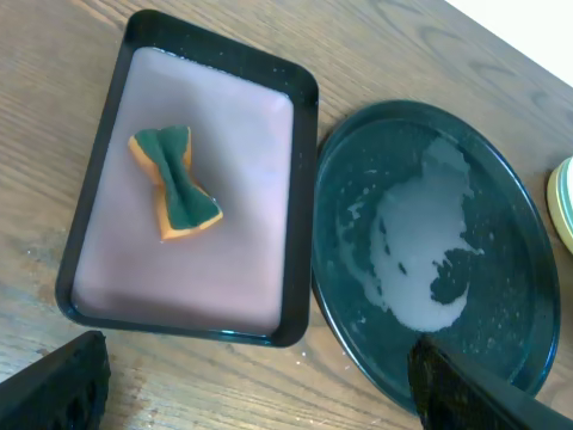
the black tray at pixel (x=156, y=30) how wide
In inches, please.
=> ~7.6 in.
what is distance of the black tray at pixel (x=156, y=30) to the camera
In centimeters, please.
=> ~35.2 cm.
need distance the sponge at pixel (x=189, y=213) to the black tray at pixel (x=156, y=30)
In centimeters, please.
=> ~17.7 cm.
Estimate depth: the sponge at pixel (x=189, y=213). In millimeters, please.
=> ~307 mm.
